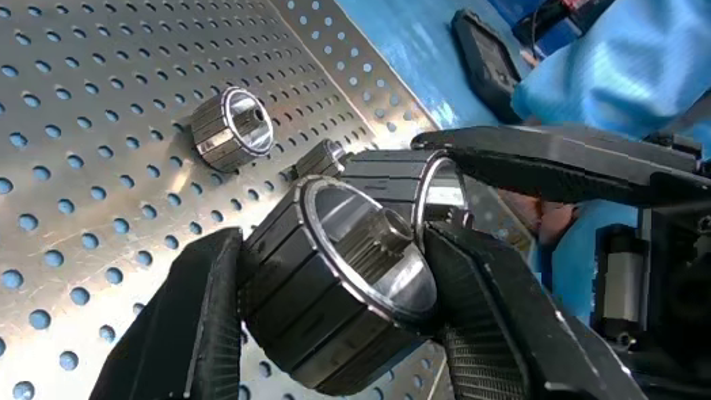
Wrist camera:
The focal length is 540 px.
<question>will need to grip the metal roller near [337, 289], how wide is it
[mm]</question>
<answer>Approximately 32 mm</answer>
